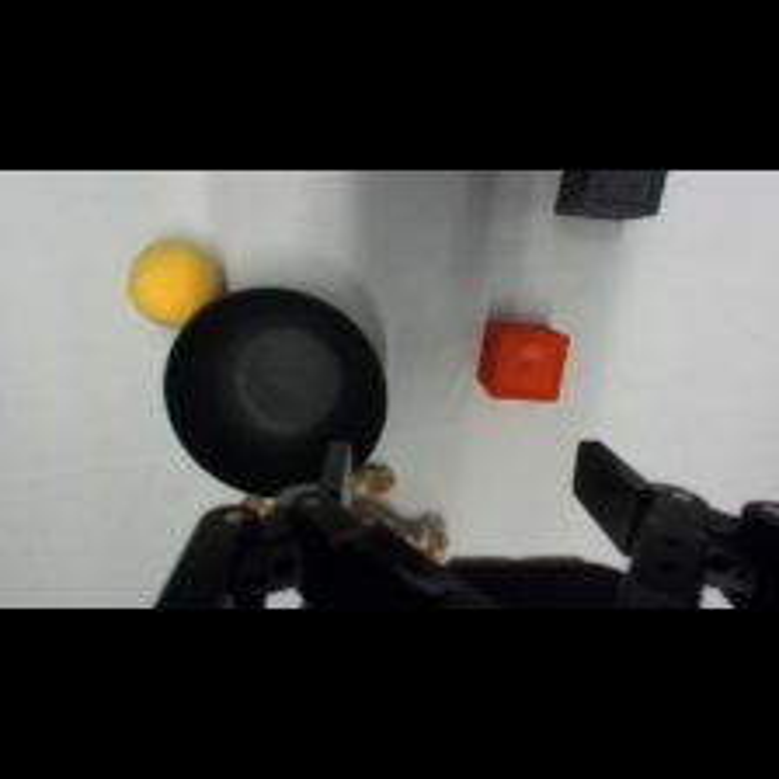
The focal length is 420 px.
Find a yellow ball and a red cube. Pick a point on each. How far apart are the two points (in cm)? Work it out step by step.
Yellow ball: pixel (175, 279), depth ~ 31.0 cm
Red cube: pixel (523, 359), depth ~ 33.4 cm
Difference across the image ~ 27.0 cm
Depth difference = 33.4 - 31.0 = 2.4 cm
Total distance = sqrt(difference across the image**2 + depth difference**2) = sqrt(27.0**2 + 2.4**2) = 27.1 cm
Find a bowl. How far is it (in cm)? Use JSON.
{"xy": [272, 387], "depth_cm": 38.5}
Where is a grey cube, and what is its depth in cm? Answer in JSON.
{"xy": [610, 193], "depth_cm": 29.3}
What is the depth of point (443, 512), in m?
0.427
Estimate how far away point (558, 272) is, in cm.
36.2
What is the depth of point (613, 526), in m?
0.126
